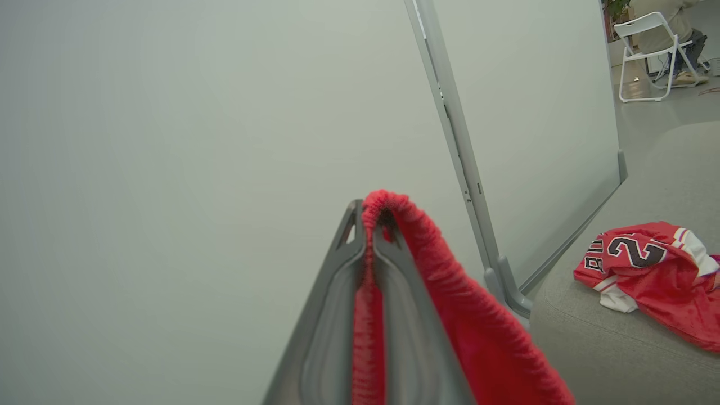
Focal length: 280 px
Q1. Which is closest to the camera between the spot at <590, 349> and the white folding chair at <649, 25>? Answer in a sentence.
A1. The spot at <590, 349> is closer to the camera.

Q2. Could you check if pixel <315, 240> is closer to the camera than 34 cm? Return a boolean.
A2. False

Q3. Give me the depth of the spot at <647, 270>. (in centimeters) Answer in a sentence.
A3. I'd say 40.5 cm.

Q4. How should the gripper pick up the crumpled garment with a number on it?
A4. Pinch a raised fold and lift gently

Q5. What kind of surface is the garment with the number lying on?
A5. It is lying on a plain grey surface.

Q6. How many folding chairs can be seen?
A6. Just one

